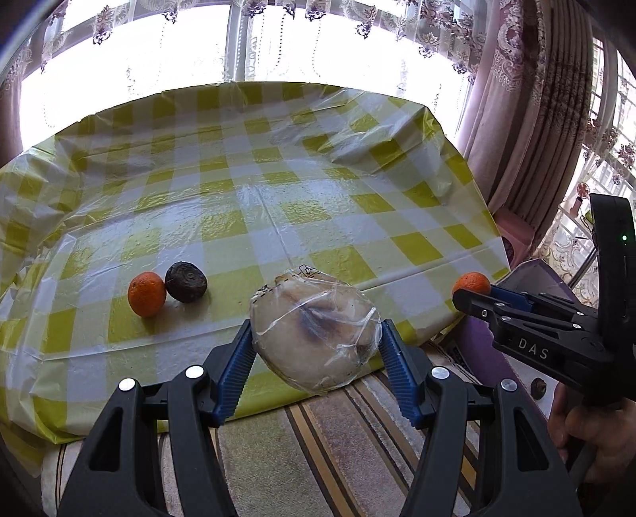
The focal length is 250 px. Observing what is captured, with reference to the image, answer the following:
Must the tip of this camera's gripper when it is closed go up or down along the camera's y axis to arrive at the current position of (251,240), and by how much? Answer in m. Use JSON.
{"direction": "up", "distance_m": 0.062}

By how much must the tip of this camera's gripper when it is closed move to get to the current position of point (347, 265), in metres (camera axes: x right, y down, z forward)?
(0.030, -0.033, 0.133)

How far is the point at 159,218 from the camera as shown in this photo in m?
0.289

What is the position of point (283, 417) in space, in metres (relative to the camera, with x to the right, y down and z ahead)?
(-0.026, 0.108, 0.147)

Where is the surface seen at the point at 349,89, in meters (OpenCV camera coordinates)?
(0.081, -0.477, 0.543)

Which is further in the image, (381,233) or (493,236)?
(493,236)

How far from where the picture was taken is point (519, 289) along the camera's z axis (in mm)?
394

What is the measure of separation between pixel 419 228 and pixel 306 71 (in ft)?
1.866

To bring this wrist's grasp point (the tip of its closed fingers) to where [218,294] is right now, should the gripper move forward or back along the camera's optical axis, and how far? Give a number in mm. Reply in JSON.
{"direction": "forward", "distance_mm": 85}

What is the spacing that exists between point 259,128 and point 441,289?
507mm

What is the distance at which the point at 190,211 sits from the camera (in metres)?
0.306

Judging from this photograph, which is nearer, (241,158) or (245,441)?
(245,441)

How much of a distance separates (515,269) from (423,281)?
194 millimetres

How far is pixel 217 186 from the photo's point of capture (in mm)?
363

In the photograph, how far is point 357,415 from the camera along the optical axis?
148 mm

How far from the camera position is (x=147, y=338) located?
0.556 ft

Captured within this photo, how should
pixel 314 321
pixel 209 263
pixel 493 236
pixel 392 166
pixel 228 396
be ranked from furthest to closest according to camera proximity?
pixel 392 166
pixel 493 236
pixel 209 263
pixel 314 321
pixel 228 396

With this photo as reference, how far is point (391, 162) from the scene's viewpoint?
17.03 inches

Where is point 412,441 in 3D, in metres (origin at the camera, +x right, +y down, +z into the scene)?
(0.063, 0.119, 0.124)

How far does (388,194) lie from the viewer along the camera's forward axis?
404mm

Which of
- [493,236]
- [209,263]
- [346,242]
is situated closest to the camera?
[209,263]

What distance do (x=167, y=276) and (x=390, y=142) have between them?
0.437 m

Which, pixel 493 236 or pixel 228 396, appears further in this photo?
pixel 493 236

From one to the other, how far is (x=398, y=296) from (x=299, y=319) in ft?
0.522

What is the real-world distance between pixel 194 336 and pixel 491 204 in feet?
4.215

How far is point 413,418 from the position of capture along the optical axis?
0.059m

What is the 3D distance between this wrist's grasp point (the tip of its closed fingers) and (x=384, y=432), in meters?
0.090
